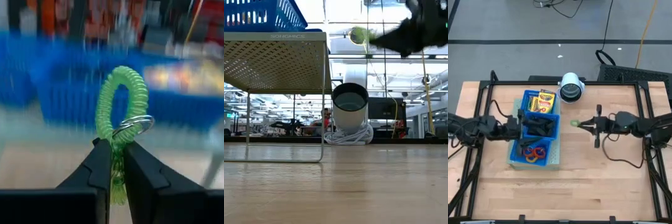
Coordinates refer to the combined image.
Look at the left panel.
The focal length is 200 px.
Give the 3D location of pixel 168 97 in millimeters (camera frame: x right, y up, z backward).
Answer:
(61, 16, -224)

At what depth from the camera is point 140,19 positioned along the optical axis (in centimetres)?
202.0

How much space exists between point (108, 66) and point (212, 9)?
4.087 meters

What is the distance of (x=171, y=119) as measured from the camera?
0.246 m

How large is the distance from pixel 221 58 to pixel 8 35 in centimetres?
233.5

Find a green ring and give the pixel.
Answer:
(122, 99)

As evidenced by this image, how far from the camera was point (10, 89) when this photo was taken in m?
0.211

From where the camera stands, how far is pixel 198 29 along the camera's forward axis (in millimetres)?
2917

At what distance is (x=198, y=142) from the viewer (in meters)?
0.231

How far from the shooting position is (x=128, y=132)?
102 millimetres

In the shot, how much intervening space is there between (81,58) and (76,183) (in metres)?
0.280

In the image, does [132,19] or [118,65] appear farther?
[132,19]

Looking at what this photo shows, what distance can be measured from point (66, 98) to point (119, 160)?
11.4 cm

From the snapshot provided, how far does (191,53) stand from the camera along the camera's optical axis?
7.014 feet

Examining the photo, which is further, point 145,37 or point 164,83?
point 145,37

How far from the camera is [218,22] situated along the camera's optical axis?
3.681 metres

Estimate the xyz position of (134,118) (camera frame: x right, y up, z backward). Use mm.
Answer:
(11, -3, -103)

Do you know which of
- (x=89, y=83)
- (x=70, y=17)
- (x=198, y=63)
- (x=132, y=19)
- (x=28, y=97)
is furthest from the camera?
(x=132, y=19)
